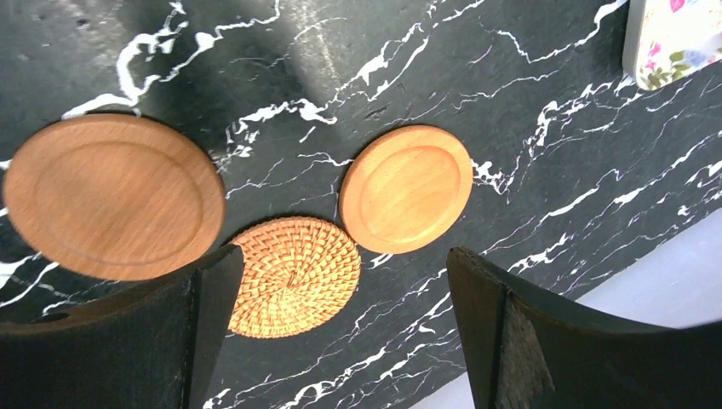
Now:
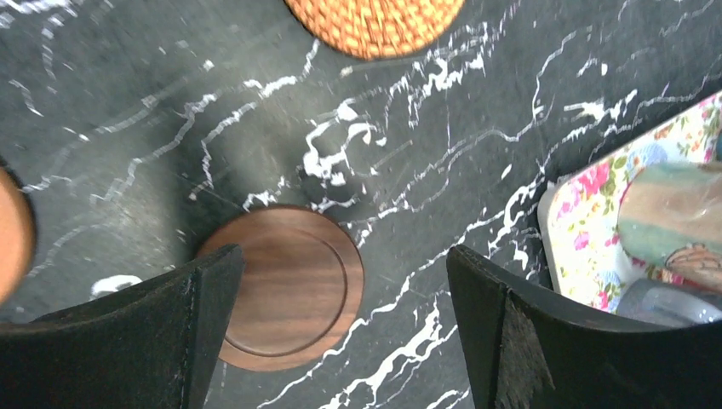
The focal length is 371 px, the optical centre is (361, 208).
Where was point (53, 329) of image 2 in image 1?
on the gripper
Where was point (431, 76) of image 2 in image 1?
out of view
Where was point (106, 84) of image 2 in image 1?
out of view
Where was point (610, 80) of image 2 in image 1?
out of view
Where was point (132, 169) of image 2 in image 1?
out of view
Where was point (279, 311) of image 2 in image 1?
out of view
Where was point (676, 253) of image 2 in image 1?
out of view
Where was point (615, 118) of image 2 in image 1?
out of view
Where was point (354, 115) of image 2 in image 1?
out of view
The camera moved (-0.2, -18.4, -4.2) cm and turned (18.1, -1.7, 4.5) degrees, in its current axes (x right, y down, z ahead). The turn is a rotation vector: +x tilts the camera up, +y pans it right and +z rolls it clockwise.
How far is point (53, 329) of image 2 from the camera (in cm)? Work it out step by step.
Match in image 1: it moves with the camera, so can't triangulate
Depth by eye ≈ 6.1 cm
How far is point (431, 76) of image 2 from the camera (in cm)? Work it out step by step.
Match in image 1: out of view, so can't triangulate
Depth by eye ≈ 19.7 cm
